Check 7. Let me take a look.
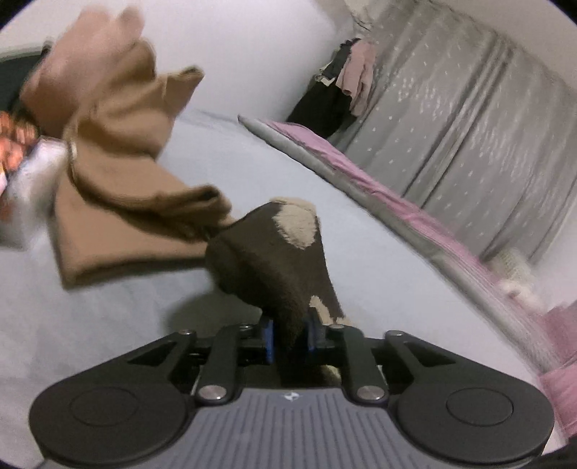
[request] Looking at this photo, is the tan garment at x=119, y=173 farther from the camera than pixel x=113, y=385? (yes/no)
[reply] Yes.
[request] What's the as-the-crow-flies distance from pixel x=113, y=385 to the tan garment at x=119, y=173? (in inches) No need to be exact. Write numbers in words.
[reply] Nine inches.
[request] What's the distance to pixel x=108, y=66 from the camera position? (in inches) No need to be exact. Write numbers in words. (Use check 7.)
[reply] Seven inches.
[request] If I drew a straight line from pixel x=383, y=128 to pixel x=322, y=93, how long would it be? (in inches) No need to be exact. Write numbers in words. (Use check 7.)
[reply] Twenty-five inches.
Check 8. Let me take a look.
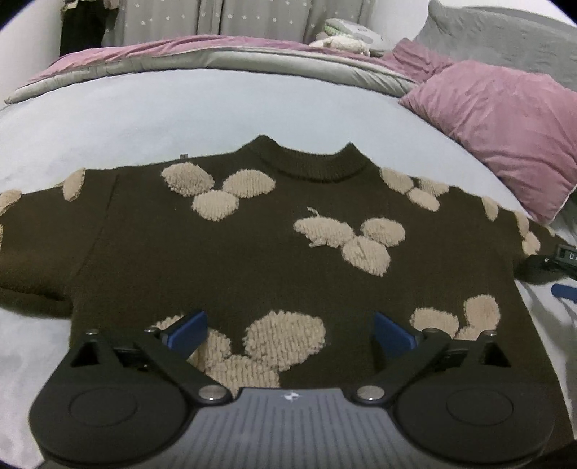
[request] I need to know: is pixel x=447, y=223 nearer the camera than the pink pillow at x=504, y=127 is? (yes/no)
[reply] Yes.
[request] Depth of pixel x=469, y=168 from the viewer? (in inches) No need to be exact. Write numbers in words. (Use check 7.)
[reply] Seventy-two inches.
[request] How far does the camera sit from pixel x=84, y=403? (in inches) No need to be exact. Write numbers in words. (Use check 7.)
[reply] Two inches.
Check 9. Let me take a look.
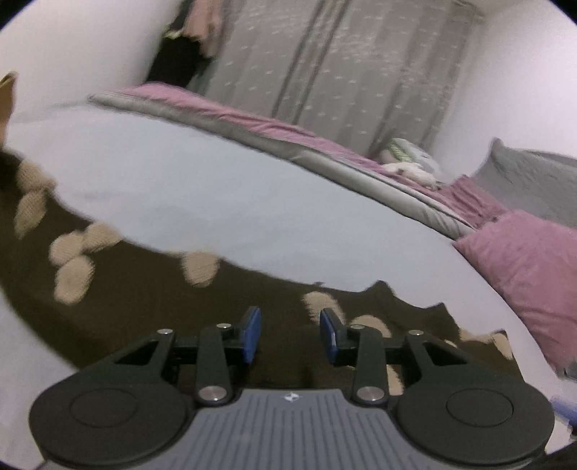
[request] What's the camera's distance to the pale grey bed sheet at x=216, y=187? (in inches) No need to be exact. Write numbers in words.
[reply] Eighteen inches.
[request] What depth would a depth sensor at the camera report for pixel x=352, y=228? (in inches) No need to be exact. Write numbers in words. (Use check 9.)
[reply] Twenty-two inches.
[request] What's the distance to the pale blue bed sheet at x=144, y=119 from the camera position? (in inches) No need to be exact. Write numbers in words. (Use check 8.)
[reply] Fifteen inches.
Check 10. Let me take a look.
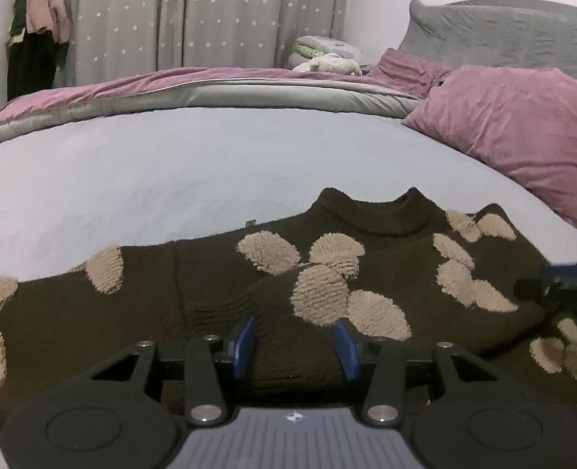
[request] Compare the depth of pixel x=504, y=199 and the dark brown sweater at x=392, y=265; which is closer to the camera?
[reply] The dark brown sweater at x=392, y=265.
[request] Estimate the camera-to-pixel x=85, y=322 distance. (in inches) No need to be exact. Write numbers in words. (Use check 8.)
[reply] Five inches.
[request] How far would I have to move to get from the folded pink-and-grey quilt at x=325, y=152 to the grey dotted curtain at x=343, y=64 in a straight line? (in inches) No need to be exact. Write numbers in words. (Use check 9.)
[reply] Sixty-four inches.
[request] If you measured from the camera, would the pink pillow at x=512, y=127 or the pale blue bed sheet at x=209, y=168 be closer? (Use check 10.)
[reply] The pale blue bed sheet.
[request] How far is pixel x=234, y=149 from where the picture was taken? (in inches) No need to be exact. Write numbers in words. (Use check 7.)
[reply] Twenty-seven inches.
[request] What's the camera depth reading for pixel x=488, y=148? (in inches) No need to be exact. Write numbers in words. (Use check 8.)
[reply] Eighteen inches.
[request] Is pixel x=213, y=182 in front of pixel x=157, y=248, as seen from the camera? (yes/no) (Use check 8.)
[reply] No.
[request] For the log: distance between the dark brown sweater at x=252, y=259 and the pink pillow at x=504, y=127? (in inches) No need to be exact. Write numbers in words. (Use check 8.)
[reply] Twenty-five inches.
